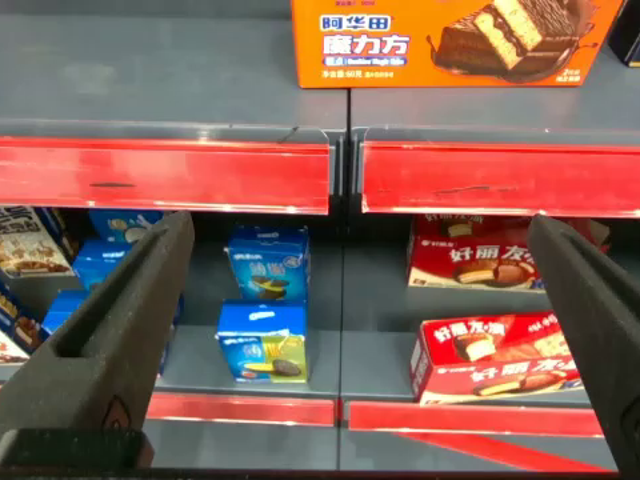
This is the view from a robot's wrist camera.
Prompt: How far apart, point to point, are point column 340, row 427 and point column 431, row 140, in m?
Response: 0.482 meters

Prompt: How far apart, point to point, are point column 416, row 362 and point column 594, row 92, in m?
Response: 0.368 meters

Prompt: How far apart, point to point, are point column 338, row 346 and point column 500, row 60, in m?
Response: 0.442 meters

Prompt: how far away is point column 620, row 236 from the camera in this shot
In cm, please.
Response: 68.0 centimeters

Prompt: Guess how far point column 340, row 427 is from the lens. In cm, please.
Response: 60.4 centimeters

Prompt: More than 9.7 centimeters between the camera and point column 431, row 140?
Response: Yes

